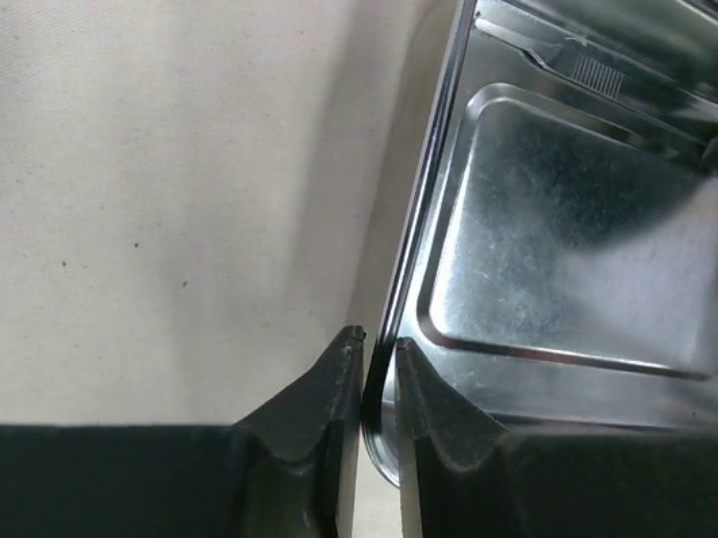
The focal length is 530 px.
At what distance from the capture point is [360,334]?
14.3cm

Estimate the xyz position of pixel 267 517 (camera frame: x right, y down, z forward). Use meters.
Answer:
(-0.008, 0.021, 0.045)

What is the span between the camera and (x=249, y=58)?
15.2 cm

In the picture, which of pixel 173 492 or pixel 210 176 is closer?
pixel 173 492

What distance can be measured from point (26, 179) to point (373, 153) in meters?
0.097

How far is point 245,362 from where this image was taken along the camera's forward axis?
0.551 feet

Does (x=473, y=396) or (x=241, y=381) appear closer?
(x=241, y=381)

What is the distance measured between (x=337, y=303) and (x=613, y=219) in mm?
116

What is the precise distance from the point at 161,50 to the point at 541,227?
0.138 metres

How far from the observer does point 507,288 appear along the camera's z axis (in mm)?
194

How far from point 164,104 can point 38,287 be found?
0.198ft

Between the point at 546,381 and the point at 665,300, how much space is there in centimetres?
6.7

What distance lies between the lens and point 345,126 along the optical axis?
0.541 feet

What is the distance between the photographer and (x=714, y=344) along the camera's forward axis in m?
0.235

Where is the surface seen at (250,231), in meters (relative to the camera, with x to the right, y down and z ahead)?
(-0.033, -0.011, 0.161)

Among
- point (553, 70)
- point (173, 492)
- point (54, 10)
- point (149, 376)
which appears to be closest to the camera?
point (173, 492)

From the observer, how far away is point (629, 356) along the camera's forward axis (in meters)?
0.219

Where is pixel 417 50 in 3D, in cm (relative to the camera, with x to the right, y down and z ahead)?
(1.8, -6.8, 16.5)

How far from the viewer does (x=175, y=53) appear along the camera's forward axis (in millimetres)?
146

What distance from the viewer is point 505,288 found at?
19.3cm

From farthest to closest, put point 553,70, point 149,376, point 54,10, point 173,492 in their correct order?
point 553,70 > point 149,376 > point 54,10 > point 173,492

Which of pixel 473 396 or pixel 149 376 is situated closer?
pixel 149 376

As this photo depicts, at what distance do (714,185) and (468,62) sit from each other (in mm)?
127
